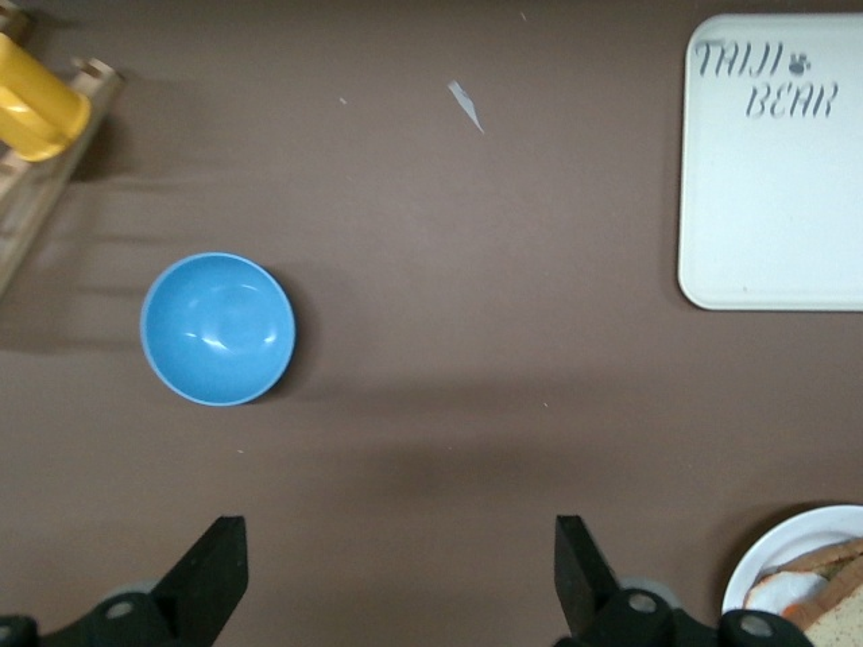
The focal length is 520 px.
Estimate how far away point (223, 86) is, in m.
0.488
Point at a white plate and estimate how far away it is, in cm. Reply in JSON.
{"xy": [834, 525], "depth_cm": 48.1}
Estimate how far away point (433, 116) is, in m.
0.486
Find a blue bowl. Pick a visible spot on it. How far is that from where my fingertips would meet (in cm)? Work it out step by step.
Where the fingertips would meet: at (402, 526), depth ≈ 16.4 cm
Blue bowl: at (217, 317), depth ≈ 49.2 cm
Forward = object depth − fingertip depth = 49.2 − 16.4 = 32.8 cm
Right of the fingertips ≈ -19.5 cm
Down from the fingertips ≈ -7.4 cm
Total distance = √(forward² + right² + down²) = √(32.8² + (-19.5)² + (-7.4)²) = 38.9 cm
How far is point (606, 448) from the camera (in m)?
0.504
